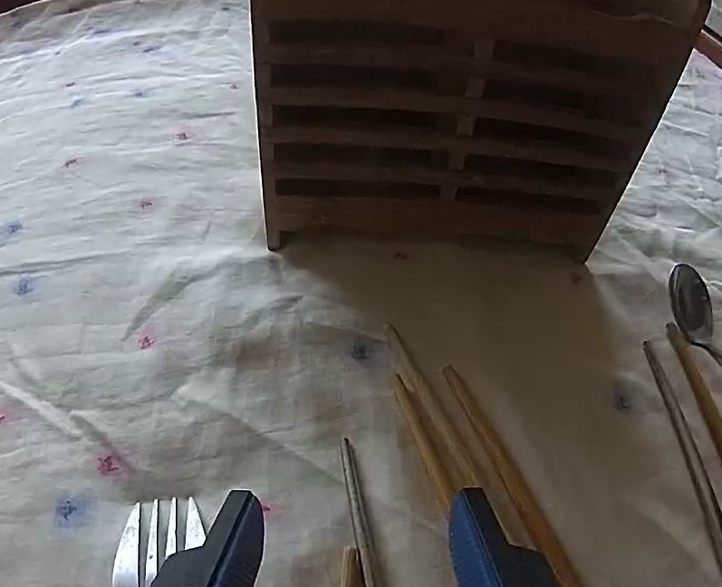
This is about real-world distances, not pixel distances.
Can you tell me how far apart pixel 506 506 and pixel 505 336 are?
0.067m

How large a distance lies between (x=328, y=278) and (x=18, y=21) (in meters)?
0.381

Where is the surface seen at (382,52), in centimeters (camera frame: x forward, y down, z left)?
(16.2, -7.5, -0.7)

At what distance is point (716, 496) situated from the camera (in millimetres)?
165

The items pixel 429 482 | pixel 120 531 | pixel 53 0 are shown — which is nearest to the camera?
pixel 120 531

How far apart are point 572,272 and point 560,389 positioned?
0.205ft

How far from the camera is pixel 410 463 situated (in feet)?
0.545

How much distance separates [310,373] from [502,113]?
110 millimetres

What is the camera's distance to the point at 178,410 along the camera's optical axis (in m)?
0.170

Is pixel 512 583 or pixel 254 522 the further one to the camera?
pixel 254 522

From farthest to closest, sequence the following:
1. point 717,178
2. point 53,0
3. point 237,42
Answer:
point 53,0
point 237,42
point 717,178

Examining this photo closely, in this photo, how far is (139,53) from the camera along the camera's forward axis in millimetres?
334

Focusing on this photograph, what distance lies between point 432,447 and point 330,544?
1.78 inches

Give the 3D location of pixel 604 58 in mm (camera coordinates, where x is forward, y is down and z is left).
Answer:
(163, -80, -80)

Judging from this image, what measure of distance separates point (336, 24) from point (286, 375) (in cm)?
11.3

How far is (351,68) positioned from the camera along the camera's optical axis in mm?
168

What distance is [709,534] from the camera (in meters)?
0.155

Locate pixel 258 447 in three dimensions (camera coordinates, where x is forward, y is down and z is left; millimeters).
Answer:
(165, 47, 31)

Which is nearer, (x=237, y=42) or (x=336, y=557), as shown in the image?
(x=336, y=557)

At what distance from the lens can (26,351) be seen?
0.584ft

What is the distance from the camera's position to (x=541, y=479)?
0.166m

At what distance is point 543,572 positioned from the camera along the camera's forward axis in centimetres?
8.4
